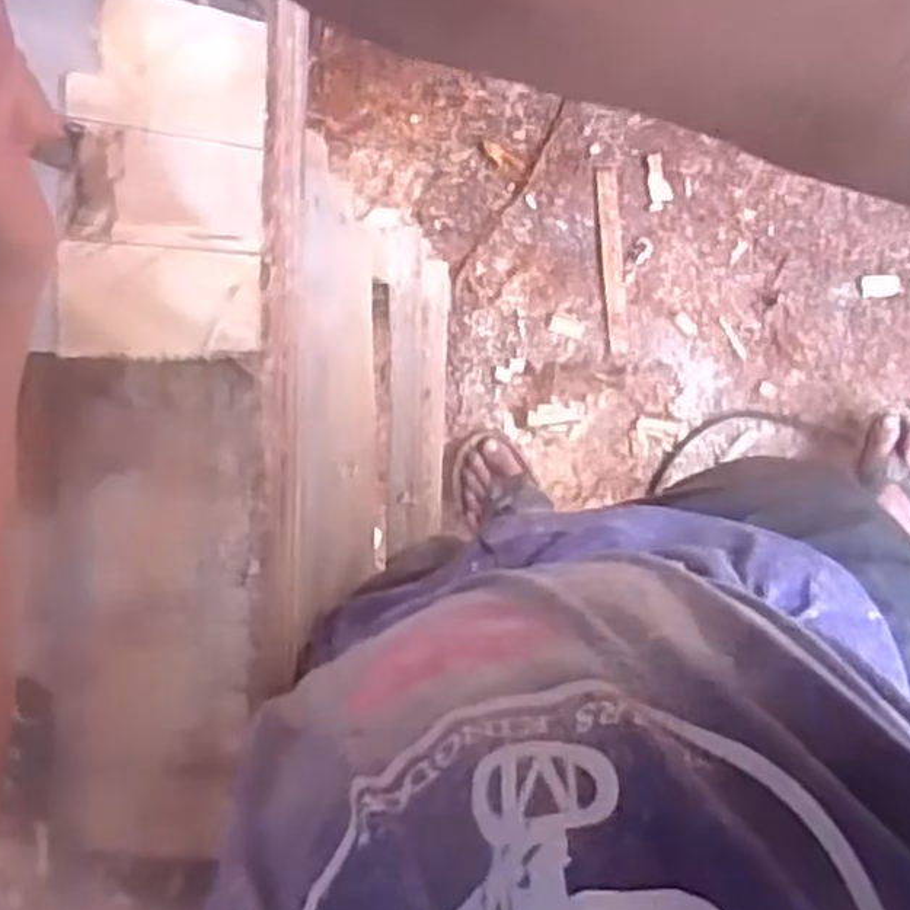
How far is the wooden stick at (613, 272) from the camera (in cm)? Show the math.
Opposite edges: (604, 163), (618, 359)
True span ≈ 25.2 cm
Apparent span = √((618 − 604)² + (359 − 163)²) = 196 px
Focal length ≈ 1000 px
Depth = focal length × true span / apparent span = 1000 × 25.2 / 196 = 128.6 cm
